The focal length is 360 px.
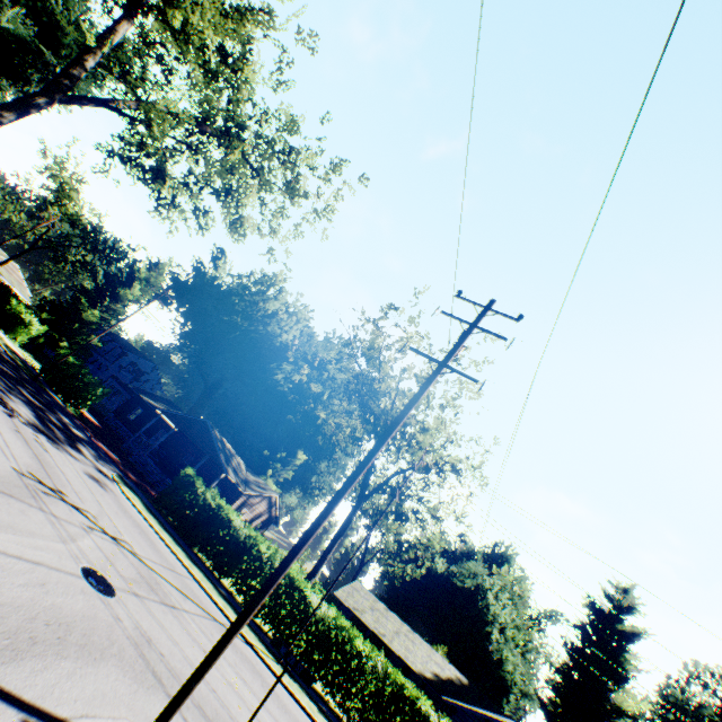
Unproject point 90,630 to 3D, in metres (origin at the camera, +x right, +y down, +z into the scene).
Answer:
(-5.43, 5.41, 7.26)

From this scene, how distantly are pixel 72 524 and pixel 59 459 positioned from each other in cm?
601

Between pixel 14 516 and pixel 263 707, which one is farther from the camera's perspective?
pixel 263 707

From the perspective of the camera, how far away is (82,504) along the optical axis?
12.9m

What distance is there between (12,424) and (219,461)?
1862 cm

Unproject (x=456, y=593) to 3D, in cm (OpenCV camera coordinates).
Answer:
(1445, 3531, 5472)

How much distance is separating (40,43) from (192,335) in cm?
3575

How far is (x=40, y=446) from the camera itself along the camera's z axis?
14.7 meters

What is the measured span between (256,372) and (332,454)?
2066 centimetres

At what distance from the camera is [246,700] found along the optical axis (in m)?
10.3

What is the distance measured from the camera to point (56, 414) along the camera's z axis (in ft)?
74.2

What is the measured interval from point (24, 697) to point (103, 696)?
5.01ft

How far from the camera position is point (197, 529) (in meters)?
21.5

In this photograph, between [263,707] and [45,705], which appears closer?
[45,705]

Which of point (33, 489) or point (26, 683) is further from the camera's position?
point (33, 489)

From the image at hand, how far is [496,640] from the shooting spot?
5075cm

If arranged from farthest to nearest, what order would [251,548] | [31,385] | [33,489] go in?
[31,385]
[251,548]
[33,489]

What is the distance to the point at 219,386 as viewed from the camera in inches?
2463

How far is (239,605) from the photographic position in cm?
1861

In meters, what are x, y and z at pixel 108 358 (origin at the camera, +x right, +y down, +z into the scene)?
(-44.39, -0.50, 63.56)

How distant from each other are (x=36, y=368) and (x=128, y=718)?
37.7 meters

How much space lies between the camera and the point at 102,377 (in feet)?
189

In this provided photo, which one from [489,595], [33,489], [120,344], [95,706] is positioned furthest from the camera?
[120,344]
